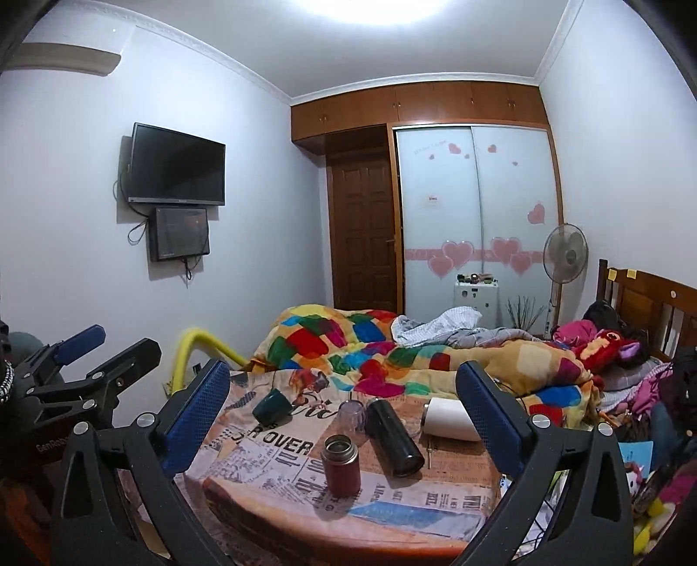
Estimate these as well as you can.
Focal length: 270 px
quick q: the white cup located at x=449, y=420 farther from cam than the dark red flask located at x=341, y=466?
Yes.

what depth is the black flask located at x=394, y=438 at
~44.6 centimeters.

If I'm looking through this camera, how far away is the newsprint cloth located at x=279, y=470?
~44.1 centimeters.

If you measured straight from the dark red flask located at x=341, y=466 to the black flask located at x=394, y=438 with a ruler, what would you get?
~14.3 centimeters.

